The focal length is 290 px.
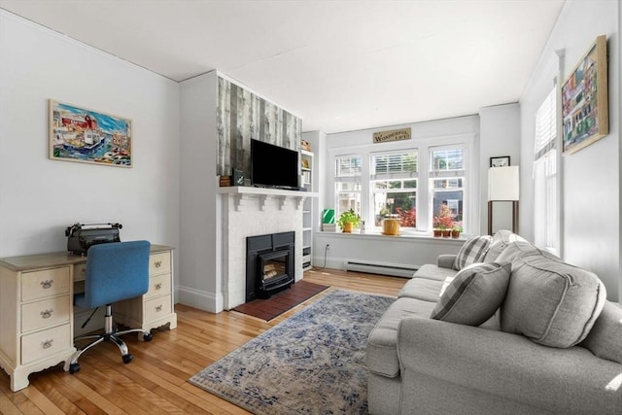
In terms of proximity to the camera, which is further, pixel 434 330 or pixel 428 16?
pixel 428 16

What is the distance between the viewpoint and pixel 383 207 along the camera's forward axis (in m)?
5.34

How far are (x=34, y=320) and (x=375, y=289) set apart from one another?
354 cm

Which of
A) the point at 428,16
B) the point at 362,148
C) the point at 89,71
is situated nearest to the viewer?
the point at 428,16

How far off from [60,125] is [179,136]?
3.76 ft

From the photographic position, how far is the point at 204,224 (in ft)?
10.6

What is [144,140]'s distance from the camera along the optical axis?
3.11m

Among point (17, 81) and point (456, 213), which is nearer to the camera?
point (17, 81)

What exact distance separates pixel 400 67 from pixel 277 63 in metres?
1.29

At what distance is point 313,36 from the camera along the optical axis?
2484mm

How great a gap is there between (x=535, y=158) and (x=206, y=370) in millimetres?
3853

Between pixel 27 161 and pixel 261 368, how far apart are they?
8.03ft

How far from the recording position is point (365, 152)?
545 cm

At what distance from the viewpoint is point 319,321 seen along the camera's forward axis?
2.90 meters

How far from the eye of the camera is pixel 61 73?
8.18 ft

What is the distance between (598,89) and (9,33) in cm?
393

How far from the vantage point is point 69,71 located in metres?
2.54

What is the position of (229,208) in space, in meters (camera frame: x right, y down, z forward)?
(-0.91, 0.01, 3.23)

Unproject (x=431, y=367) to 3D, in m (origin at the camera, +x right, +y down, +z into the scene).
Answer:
(0.54, 0.72, 1.29)

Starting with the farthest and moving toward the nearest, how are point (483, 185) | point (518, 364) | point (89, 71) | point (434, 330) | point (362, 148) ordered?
point (362, 148)
point (483, 185)
point (89, 71)
point (434, 330)
point (518, 364)

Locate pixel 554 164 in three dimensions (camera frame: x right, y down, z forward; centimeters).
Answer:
(218, -38, 258)

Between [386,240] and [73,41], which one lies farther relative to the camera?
[386,240]

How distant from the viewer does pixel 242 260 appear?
3414mm
